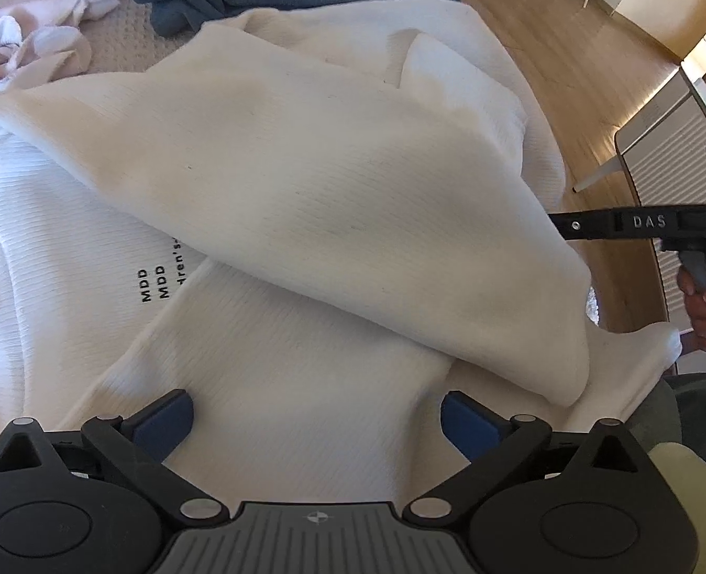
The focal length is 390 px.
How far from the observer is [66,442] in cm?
7.0

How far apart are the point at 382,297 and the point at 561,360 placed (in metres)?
0.11

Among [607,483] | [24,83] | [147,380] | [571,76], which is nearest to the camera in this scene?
[607,483]

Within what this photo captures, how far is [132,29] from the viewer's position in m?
0.20

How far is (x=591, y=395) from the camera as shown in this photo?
18.9 centimetres

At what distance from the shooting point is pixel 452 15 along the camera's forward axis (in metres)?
0.21

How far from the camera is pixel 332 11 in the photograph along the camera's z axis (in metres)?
0.20

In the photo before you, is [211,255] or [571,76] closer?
[211,255]

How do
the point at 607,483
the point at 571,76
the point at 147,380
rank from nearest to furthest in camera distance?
the point at 607,483, the point at 147,380, the point at 571,76

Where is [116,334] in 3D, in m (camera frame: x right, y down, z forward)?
(-0.099, 0.019, 0.142)

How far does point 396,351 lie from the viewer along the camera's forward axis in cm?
15.3

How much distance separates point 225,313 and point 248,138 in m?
0.08

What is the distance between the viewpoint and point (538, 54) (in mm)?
1135

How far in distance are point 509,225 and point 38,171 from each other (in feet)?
0.78

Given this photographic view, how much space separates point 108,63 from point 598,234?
32.8 cm

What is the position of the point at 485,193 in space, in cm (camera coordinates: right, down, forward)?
(6.1, -4.3, 17.0)

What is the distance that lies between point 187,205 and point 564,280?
0.19m

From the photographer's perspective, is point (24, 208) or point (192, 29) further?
point (192, 29)

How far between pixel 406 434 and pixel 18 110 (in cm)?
22.8

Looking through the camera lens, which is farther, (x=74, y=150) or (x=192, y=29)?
(x=192, y=29)

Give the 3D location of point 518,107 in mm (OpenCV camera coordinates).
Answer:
(112, -120, 226)

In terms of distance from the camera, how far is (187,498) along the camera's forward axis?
59 millimetres

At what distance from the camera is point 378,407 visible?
0.469ft
